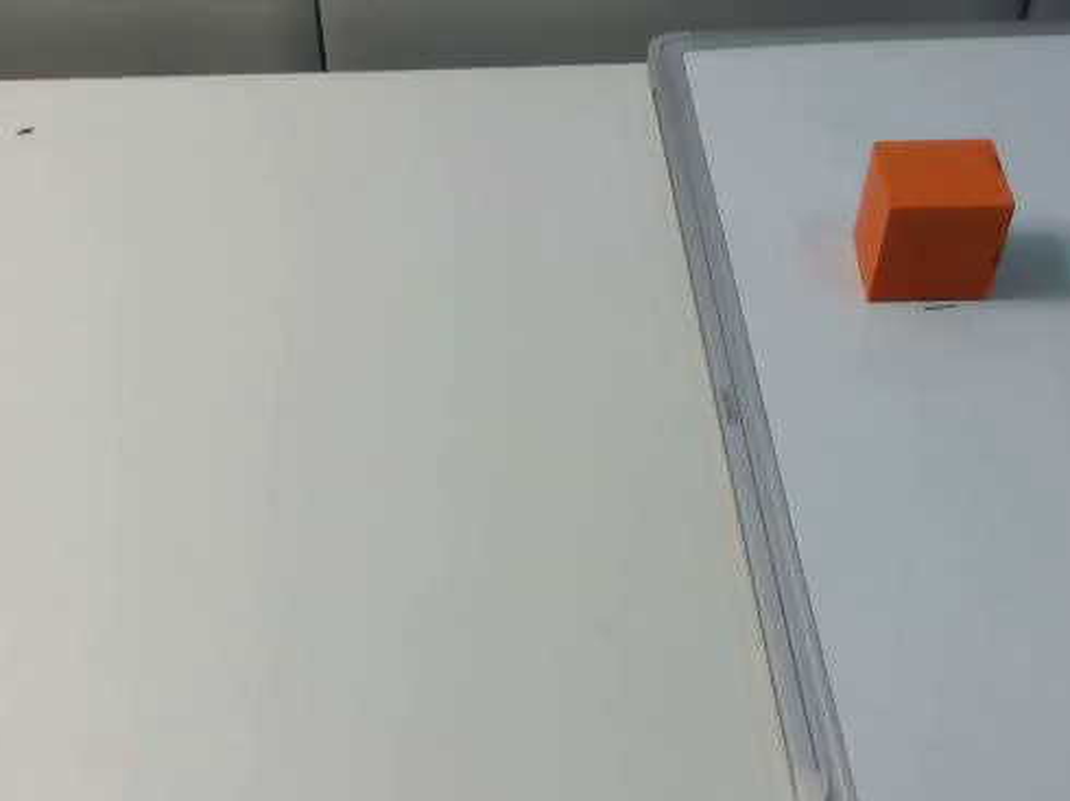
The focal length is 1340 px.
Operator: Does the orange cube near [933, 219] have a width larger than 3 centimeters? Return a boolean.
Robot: true
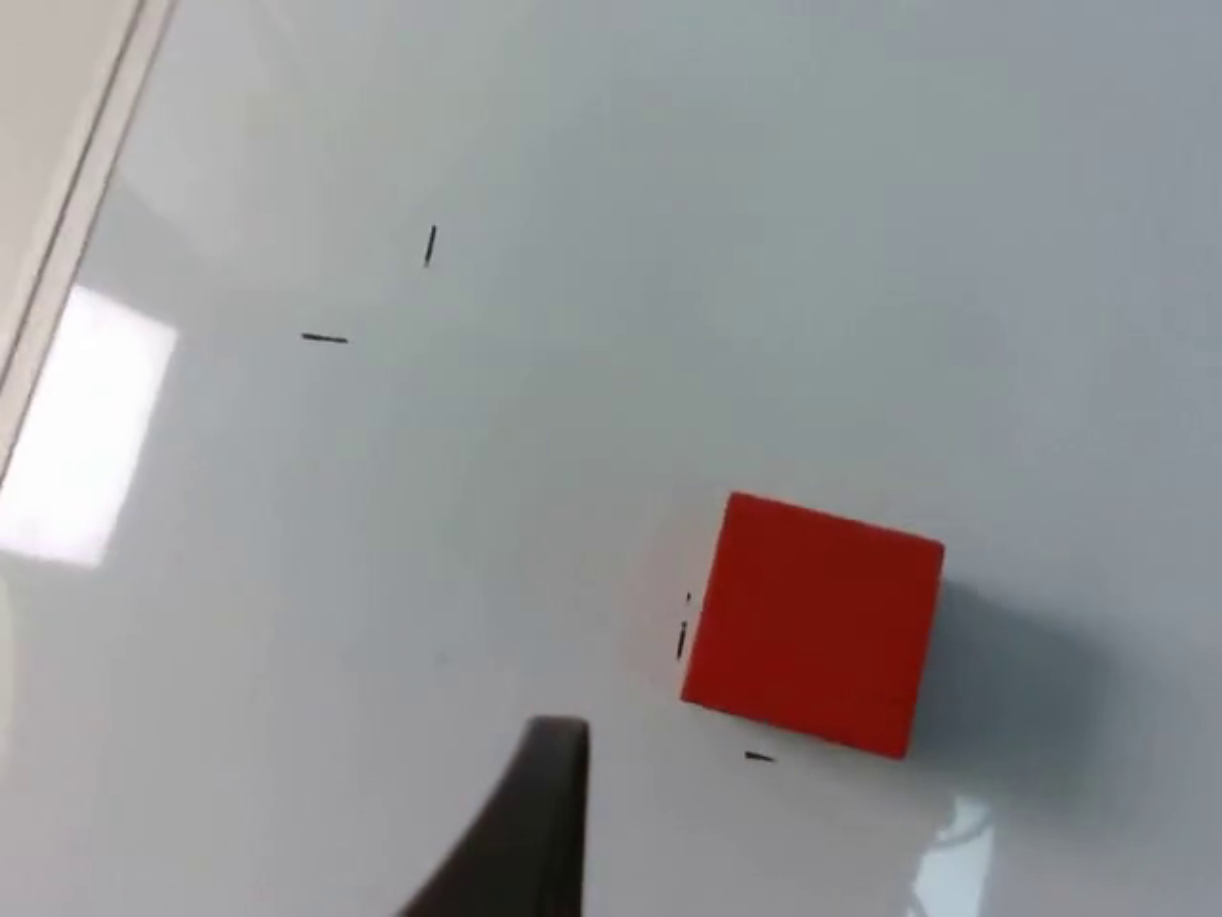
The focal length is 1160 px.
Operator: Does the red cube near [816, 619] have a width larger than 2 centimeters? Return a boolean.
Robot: true
